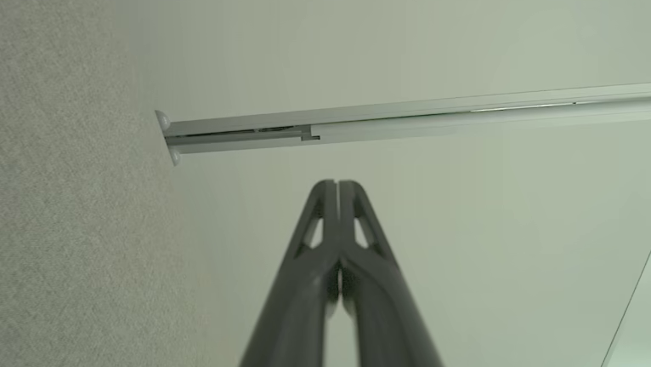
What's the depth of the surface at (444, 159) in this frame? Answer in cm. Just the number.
79.9
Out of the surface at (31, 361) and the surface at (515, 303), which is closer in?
surface at (31, 361)
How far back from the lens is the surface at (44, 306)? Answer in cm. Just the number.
21.5
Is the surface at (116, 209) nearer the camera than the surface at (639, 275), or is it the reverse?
surface at (116, 209)
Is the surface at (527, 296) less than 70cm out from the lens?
No.
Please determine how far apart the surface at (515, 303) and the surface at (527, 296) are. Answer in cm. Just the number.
3.4
